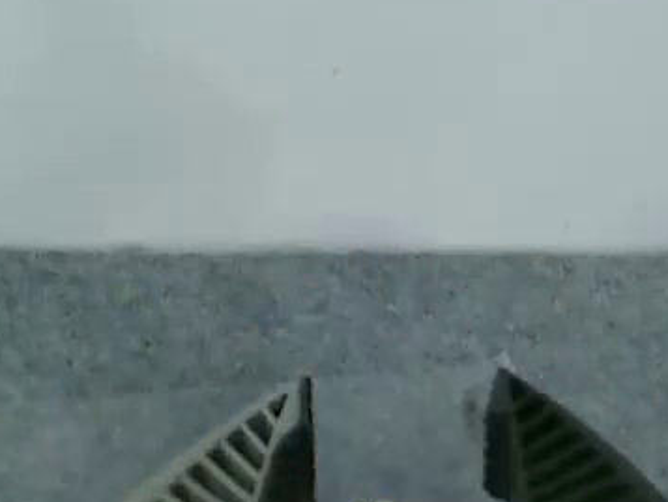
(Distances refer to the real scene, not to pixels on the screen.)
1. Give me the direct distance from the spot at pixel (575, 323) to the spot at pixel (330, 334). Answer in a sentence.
Measured point to point, the spot at pixel (575, 323) and the spot at pixel (330, 334) are 19.4 centimeters apart.
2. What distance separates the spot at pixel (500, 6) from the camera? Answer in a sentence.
The spot at pixel (500, 6) appears at a camera distance of 43.4 centimeters.
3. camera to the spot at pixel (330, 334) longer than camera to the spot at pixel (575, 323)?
No
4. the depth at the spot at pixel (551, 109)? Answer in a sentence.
The z-distance from the camera to the spot at pixel (551, 109) is 50.9 centimeters.
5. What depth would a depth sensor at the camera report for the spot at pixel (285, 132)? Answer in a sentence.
In camera coordinates, the spot at pixel (285, 132) has a depth of 45.6 centimeters.
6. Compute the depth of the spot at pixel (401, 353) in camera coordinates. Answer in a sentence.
The image puts the spot at pixel (401, 353) at a depth of 48.4 centimeters.
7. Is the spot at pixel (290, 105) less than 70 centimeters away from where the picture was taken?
Yes
